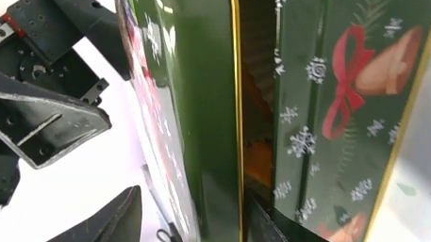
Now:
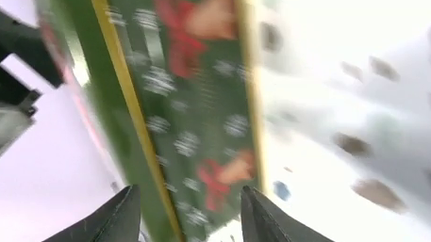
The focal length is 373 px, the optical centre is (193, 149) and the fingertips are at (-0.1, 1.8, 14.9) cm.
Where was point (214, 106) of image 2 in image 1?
[348, 171]
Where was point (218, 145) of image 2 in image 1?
[336, 211]
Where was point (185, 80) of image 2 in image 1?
[328, 141]
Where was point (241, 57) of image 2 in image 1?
[400, 118]
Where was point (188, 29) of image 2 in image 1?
[354, 82]
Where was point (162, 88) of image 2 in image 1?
[304, 152]
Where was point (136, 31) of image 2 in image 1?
[298, 83]
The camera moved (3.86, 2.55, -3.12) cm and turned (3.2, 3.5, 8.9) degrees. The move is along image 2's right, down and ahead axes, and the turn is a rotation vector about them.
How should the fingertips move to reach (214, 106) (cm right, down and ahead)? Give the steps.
Match in image 1: (348, 171)
Lens distortion: small
Corrected for the turn = (348, 171) rotated by (-3.2, -3.5, -8.9) degrees = (325, 169)
Parallax in x = 325 - 214 = 111 px
Pixels from centre = 325 - 193 = 132 px
Depth = (focal length * move right - pixels from centre * move ahead) / parallax = (373 * 3.86 - 132 * (-3.12)) / 111 = (1439.78 - (-411.84)) / 111 = 1851.62 / 111 = 16.7 cm
Right of the camera = (x - centre x) * depth / focal length = (214 - 193) * 16.7 / 373 = 0.9 cm
Down from the camera = (y - centre y) * depth / focal length = (106 - 149) * 16.7 / 373 = -1.9 cm
From the fingertips = (right, down, depth) - fingertips = (0.9, -1.9, 16.7) - (-0.1, 1.8, 14.9) = (1.0, -3.7, 1.8) cm
Would closing now pinch that exact spot? no
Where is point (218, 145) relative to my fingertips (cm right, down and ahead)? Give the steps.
Match in image 1: (336, 211)
Lens distortion: small
Corrected for the turn = (336, 211) rotated by (-3.2, -3.5, -8.9) degrees = (321, 210)
Parallax in x = 321 - 218 = 103 px
Pixels from centre = 321 - 193 = 128 px
Depth = (focal length * move right - pixels from centre * move ahead) / parallax = (373 * 3.86 - 128 * (-3.12)) / 103 = (1439.78 - (-399.36)) / 103 = 1839.14 / 103 = 17.9 cm
Right of the camera = (x - centre x) * depth / focal length = (218 - 193) * 17.9 / 373 = 1.2 cm
Down from the camera = (y - centre y) * depth / focal length = (145 - 149) * 17.9 / 373 = -0.2 cm
From the fingertips = (right, down, depth) - fingertips = (1.2, -0.2, 17.9) - (-0.1, 1.8, 14.9) = (1.3, -2.0, 3.0) cm
Would closing now pinch that exact spot? no
